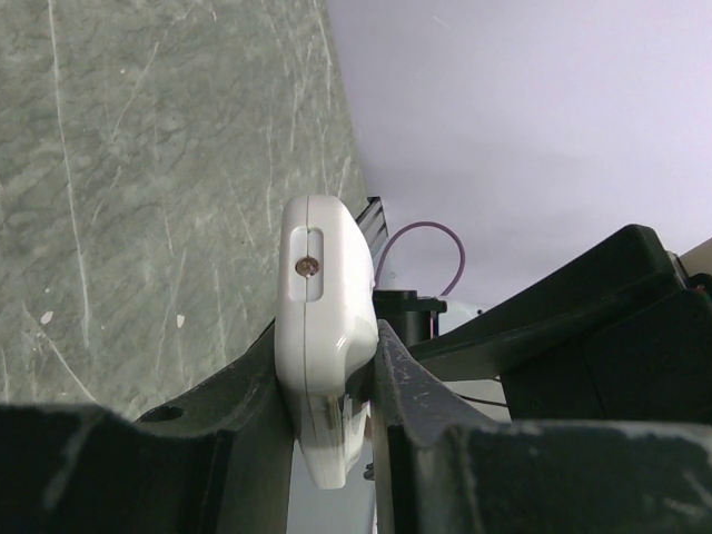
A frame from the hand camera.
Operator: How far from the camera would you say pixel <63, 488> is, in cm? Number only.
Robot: 3.3
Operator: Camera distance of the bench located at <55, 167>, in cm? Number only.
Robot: 28.1
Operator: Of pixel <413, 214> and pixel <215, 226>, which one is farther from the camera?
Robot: pixel <413, 214>
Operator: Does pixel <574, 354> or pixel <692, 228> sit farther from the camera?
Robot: pixel <692, 228>
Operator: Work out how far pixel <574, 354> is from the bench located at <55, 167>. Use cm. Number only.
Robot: 29.3
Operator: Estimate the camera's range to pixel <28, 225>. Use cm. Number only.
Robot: 26.5
